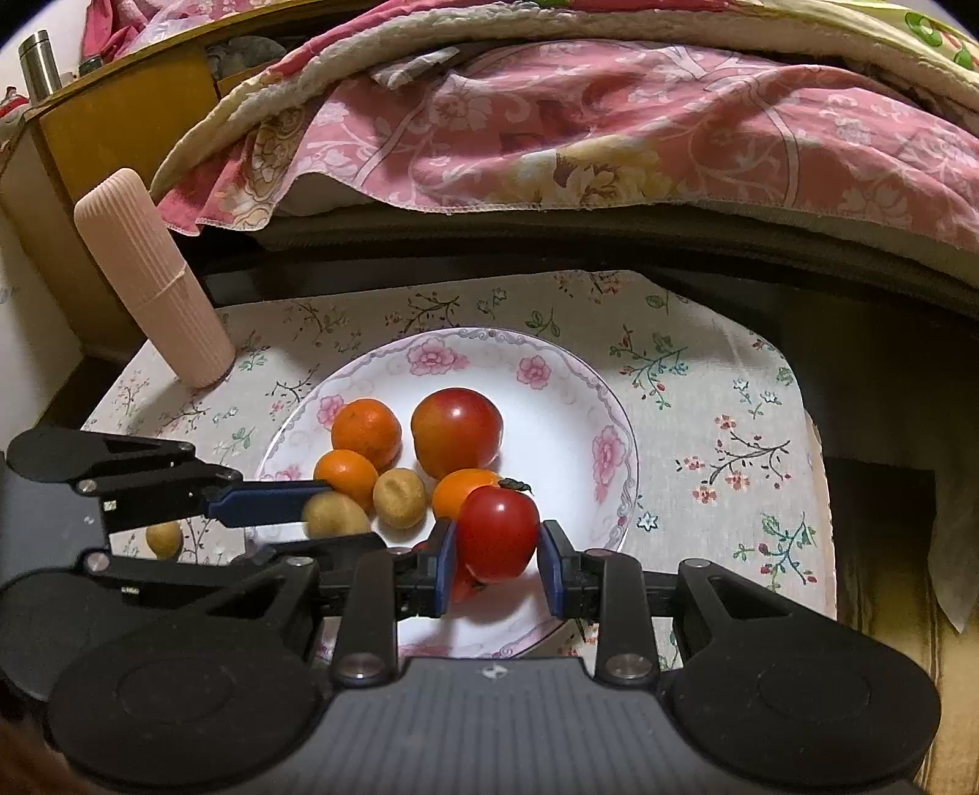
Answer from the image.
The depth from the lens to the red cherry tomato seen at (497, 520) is 137 millimeters.
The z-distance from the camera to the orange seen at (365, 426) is 214 millimeters.
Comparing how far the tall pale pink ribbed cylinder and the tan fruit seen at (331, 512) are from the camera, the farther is the tall pale pink ribbed cylinder.
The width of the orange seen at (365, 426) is 36 millimeters.
